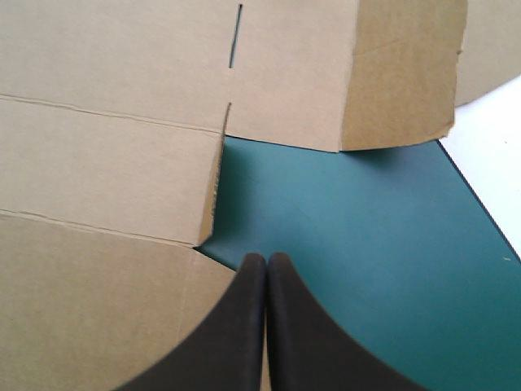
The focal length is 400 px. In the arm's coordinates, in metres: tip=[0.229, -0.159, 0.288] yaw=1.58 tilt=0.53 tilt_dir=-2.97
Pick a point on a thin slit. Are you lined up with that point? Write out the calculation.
Thin slit: pixel (235, 37)
Going straight down, the gripper lands at: (282, 256)
Offset right in the picture ≈ -0.045 m
Offset up in the picture ≈ 0.193 m
Picture right, in the arm's axes = (cos(yaw), sin(yaw)) = (cos(1.58), sin(1.58)) = (-0.009, 1.000)
Picture up, in the arm's axes = (-sin(yaw), cos(yaw)) = (-1.000, -0.009)
Move = offset right * picture right + offset up * picture up = -0.045 * (-0.009, 1.000) + 0.193 * (-1.000, -0.009) = (-0.193, -0.047) m
Target = tip + move = (0.229, -0.159) + (-0.193, -0.047) = (0.036, -0.206) m
Distance to move = sqrt((-0.193)^2 + (-0.047)^2) = 0.199 m
Lined up (within 0.02 m)? 0.199 >= 0.02, so no
